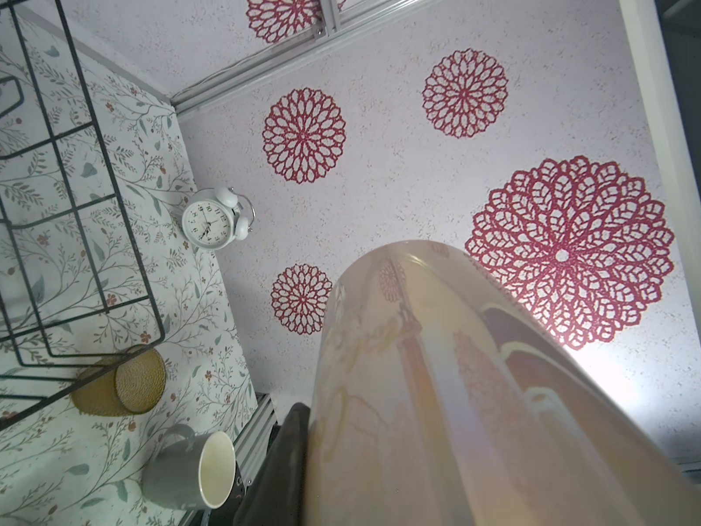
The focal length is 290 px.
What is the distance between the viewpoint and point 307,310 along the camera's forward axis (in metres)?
0.742

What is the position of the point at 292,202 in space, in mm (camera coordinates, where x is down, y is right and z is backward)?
(-140, -150, -719)

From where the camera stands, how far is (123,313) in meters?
0.402

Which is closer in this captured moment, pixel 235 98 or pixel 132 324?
pixel 132 324

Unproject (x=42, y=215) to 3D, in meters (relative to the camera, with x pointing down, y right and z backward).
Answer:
(-0.055, -0.379, -0.320)

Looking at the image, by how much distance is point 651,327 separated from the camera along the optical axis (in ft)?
2.208

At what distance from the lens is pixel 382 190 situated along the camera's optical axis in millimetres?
696

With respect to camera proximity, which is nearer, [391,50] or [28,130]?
[28,130]

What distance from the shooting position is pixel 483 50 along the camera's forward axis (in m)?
0.649

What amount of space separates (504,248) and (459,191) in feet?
0.495

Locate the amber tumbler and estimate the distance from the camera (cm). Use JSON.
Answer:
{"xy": [122, 382], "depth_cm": 29.6}

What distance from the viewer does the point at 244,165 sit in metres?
0.721

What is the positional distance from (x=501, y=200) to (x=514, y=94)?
202mm

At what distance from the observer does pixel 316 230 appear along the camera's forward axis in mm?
720

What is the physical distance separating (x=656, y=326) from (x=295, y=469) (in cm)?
87.1

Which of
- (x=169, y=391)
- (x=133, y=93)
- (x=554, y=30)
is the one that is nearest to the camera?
(x=169, y=391)

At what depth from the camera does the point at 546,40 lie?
0.638m

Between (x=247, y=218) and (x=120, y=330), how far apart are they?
0.314m
